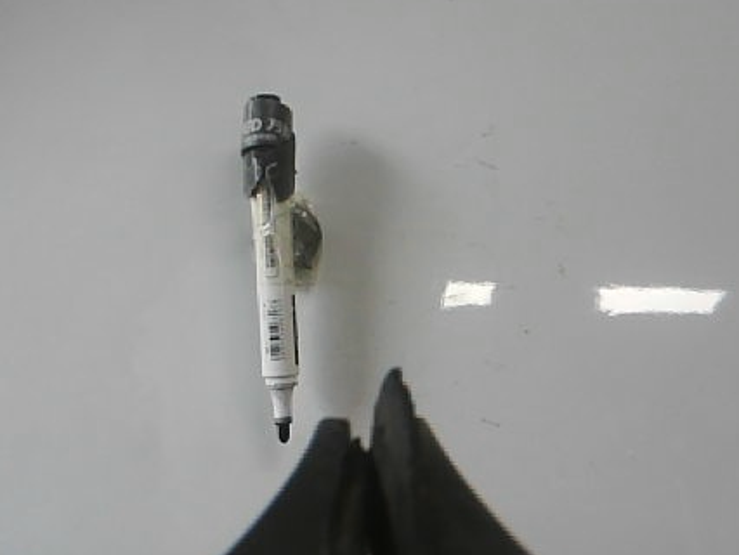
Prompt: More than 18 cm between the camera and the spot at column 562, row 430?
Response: yes

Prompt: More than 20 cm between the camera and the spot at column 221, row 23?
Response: yes

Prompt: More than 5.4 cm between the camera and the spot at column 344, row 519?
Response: yes

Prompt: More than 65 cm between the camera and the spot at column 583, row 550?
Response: no

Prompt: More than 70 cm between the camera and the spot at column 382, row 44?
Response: no

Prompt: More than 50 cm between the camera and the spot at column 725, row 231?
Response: no

